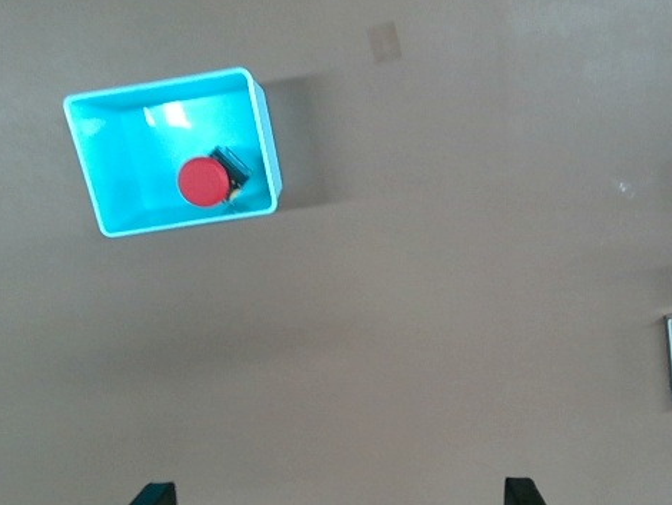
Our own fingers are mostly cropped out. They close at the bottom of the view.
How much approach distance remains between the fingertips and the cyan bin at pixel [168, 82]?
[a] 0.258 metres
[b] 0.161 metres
a
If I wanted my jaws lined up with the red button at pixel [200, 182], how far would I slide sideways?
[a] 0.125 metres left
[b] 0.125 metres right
a
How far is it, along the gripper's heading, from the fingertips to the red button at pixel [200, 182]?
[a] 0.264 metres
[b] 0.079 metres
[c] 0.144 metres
a
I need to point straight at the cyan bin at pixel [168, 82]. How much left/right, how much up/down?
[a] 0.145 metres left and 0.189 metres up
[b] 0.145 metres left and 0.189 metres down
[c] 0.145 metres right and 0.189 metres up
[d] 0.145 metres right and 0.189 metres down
a
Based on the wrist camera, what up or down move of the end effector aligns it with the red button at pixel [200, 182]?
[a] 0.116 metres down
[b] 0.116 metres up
b
